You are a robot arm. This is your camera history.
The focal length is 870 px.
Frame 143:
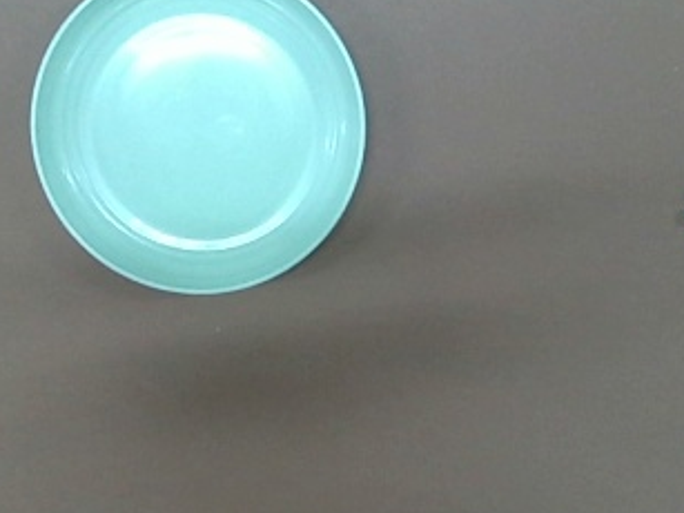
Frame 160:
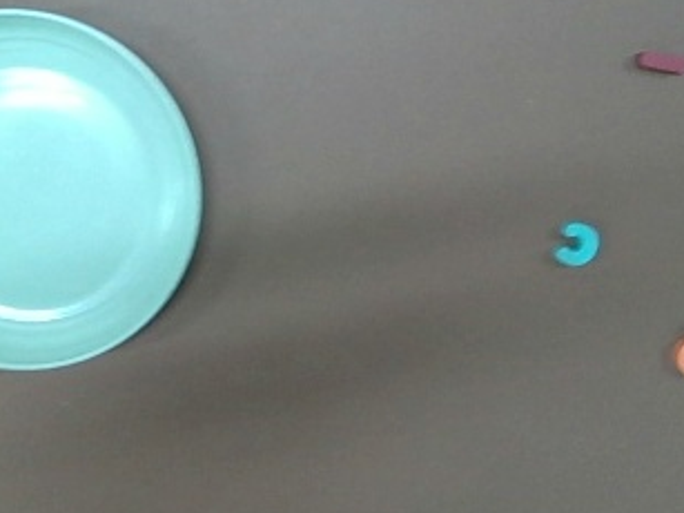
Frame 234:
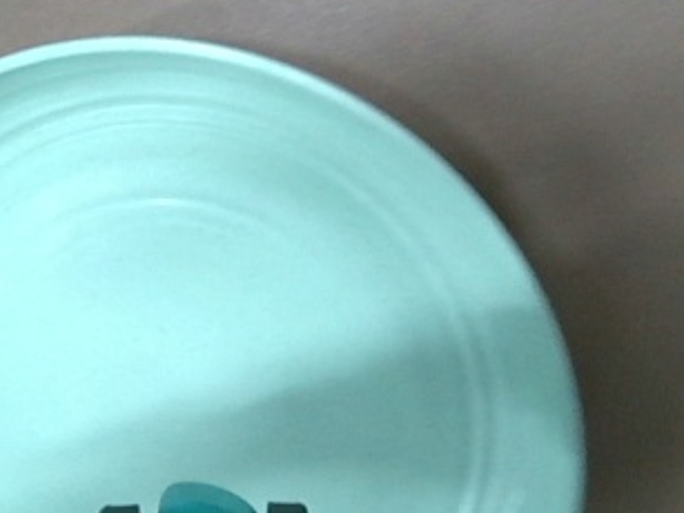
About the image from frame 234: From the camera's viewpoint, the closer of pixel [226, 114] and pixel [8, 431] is pixel [226, 114].
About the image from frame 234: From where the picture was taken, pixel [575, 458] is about 19.5 centimeters away.
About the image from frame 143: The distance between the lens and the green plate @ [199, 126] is 51.6 centimeters.
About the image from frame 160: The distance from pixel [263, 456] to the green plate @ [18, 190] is 21.2 centimeters.
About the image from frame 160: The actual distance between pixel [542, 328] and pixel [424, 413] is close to 8.6 centimeters.
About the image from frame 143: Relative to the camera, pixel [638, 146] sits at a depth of 54.4 centimeters.
